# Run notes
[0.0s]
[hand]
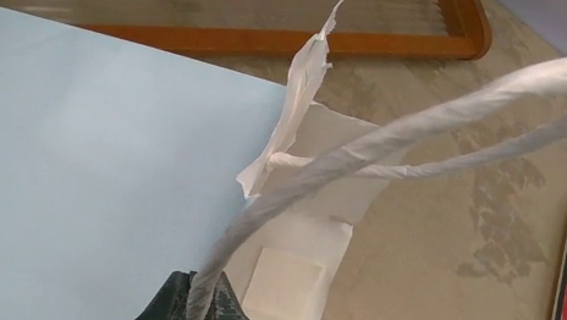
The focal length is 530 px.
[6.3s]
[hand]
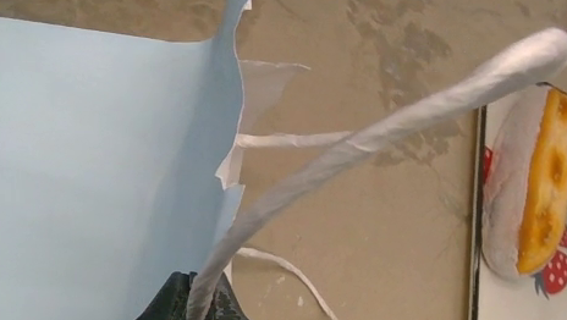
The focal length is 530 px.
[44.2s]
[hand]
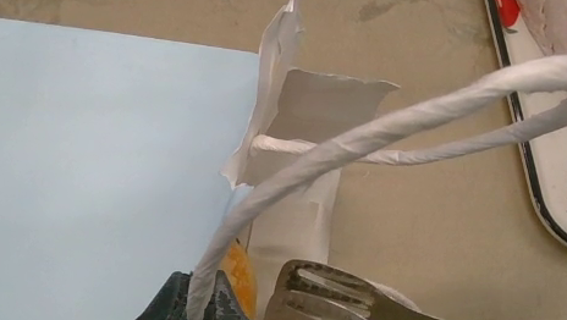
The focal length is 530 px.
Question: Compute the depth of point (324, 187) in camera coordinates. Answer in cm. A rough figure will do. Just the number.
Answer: 36

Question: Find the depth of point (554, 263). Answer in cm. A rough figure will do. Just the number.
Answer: 39

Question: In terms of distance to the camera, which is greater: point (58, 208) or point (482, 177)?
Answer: point (482, 177)

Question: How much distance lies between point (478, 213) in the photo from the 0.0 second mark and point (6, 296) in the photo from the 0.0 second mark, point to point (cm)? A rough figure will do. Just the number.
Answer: 42

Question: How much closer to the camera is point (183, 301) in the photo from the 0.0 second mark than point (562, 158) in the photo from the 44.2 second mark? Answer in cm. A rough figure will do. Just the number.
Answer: 31

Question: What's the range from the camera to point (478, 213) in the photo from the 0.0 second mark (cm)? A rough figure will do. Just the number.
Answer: 52

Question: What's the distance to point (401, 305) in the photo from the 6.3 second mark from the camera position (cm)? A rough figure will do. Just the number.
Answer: 43

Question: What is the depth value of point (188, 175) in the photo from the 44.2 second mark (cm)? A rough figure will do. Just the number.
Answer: 32

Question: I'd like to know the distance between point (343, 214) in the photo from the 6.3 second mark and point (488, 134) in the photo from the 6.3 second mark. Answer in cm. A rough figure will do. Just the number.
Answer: 20

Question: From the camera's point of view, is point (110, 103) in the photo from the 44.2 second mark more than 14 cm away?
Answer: yes

